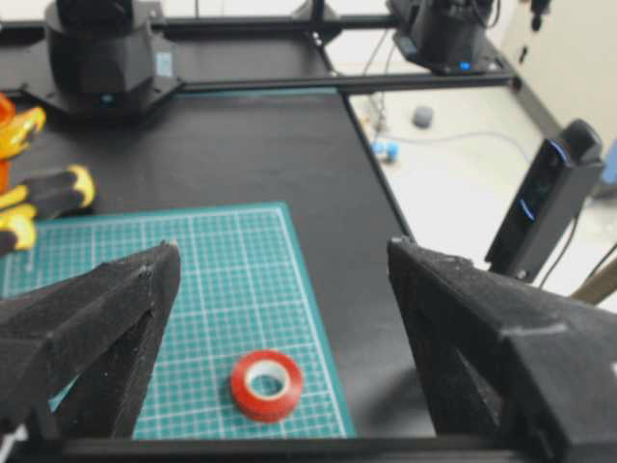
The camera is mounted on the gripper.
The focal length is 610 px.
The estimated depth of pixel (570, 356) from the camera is 9.0 cm.
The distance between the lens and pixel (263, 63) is 89.3 cm.
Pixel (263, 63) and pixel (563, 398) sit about 85.1 cm from each other.
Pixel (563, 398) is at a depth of 8.9 cm.
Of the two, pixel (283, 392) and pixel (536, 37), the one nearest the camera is pixel (283, 392).
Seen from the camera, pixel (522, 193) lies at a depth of 45.8 cm.
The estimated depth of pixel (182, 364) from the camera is 55.0 cm.
